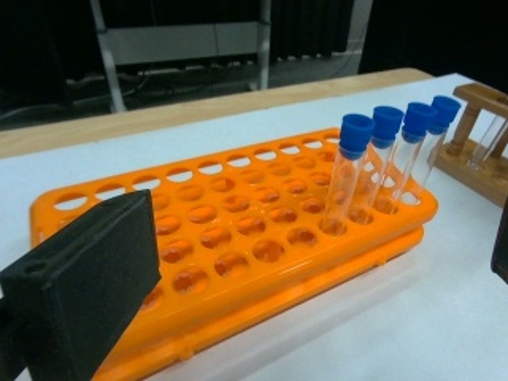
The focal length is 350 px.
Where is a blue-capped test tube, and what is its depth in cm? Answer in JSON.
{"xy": [356, 123], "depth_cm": 17.4}
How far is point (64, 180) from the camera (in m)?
0.297
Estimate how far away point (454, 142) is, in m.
0.357
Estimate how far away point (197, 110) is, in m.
0.466
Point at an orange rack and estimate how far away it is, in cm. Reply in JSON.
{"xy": [251, 259], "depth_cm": 18.7}
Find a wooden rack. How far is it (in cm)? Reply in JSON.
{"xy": [504, 177], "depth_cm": 34.1}
